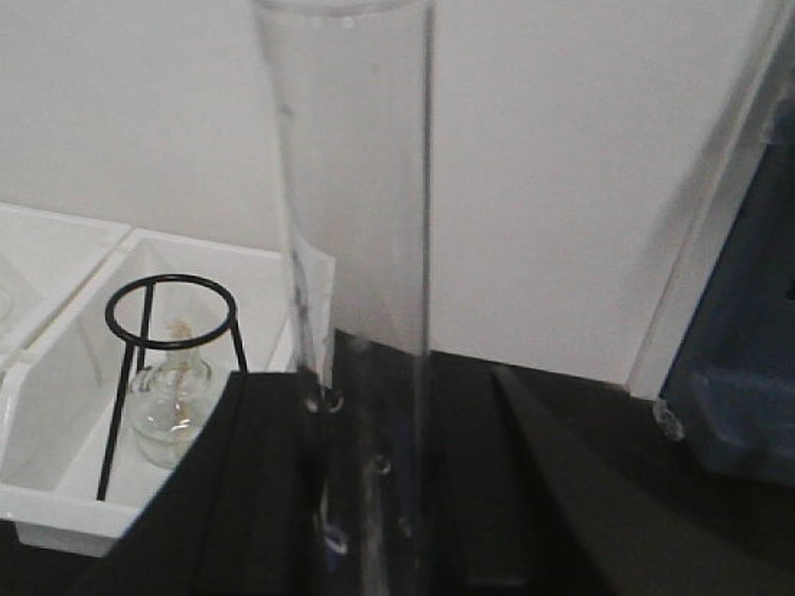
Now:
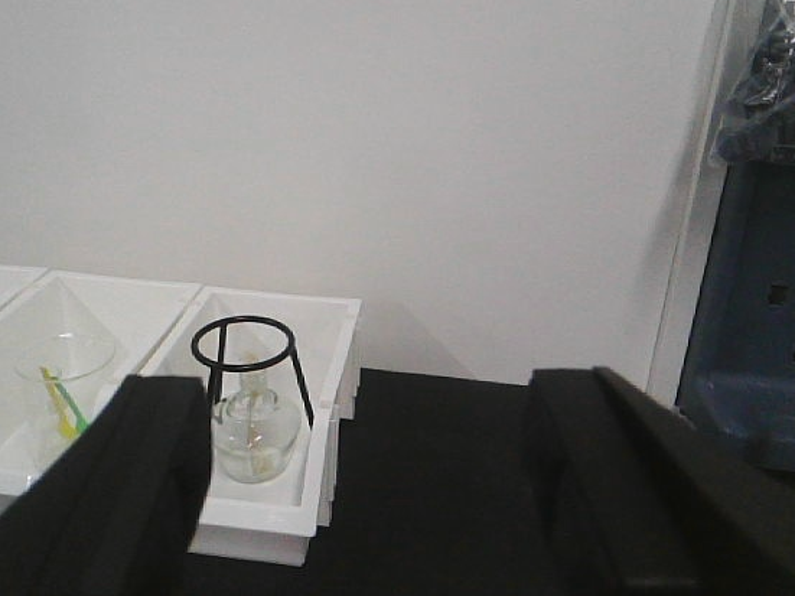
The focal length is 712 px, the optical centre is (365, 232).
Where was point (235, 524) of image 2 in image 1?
hidden
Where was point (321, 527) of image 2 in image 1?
hidden
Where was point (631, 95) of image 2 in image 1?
[667, 42]
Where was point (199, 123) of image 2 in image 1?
[137, 26]
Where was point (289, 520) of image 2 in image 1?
hidden
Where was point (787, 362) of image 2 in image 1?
[793, 363]
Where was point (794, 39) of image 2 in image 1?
out of view
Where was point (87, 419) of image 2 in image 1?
out of view
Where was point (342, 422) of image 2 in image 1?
hidden
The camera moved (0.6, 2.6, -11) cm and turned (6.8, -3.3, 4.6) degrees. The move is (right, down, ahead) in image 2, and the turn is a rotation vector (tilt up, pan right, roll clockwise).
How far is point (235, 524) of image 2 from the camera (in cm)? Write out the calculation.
In image 1: hidden, so can't triangulate
Estimated depth ≈ 48.6 cm
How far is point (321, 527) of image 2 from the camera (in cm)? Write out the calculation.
In image 1: hidden, so can't triangulate
Estimated depth ≈ 56.1 cm
